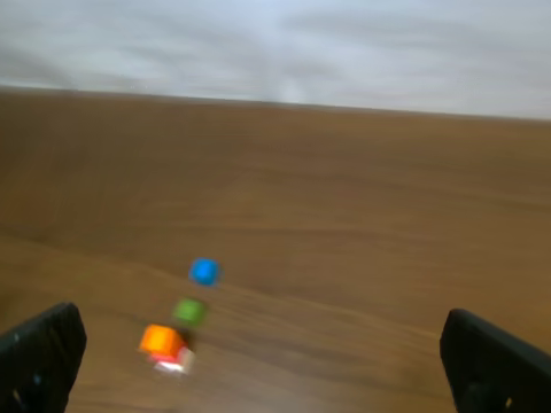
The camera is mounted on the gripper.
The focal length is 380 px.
### i need the depth for the surface at (161, 227)
Report lengths in centimetres. A rough figure will do. Just the number.
60

### Which object lies further away from the lens, the surface at (109, 154) or the surface at (323, 41)?
surface at (109, 154)

### How far does the surface at (502, 271) lie from the point of view of this shot (centimetres)? A rough figure will do. Just the number.
49

### Work out whether the surface at (395, 311) or the surface at (440, 52) is the more distant one.
surface at (440, 52)

### Estimate the camera's range to the surface at (365, 312). Report lengths in centimetres. A rough figure will do. Just the number.
48

### What is the Euclidean distance between the surface at (365, 312) and the surface at (323, 41) (centimetres)? A rough figure will do. Just the number.
42

